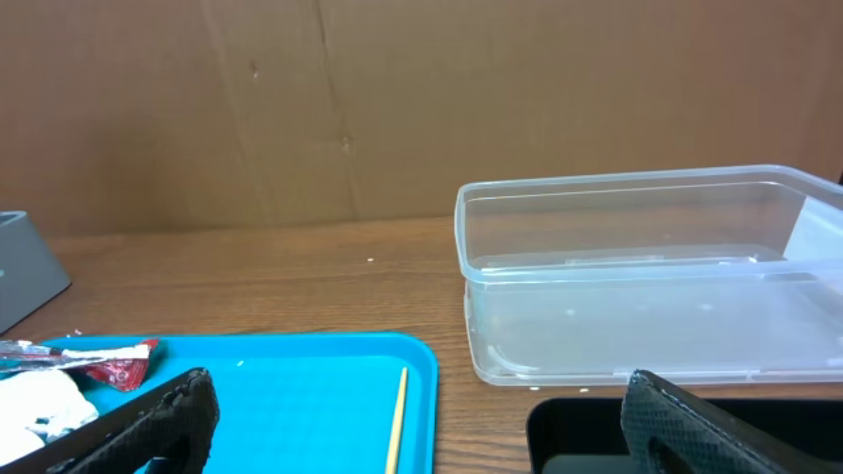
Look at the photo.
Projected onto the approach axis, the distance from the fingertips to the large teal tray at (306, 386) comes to 0.197 metres.
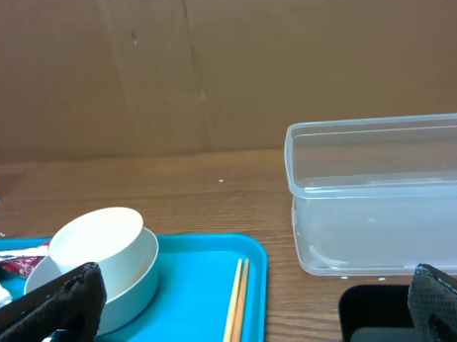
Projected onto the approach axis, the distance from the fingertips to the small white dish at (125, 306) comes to 0.132 metres.
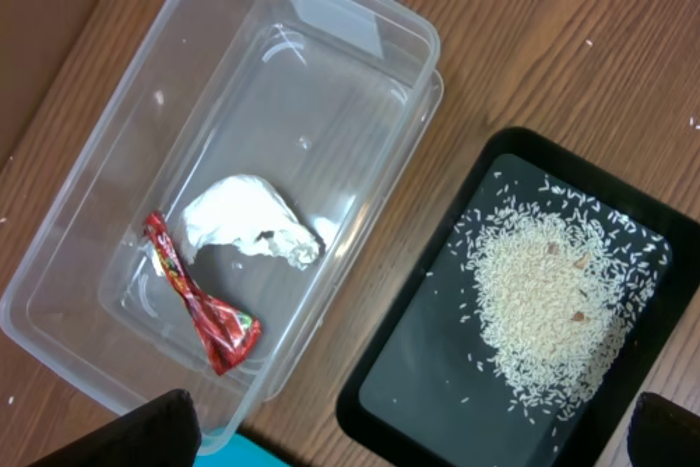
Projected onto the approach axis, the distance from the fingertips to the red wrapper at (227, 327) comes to 0.241 metres.
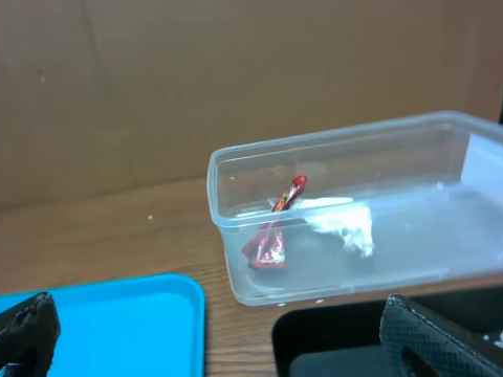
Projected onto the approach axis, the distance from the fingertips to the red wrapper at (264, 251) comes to 0.184 metres.
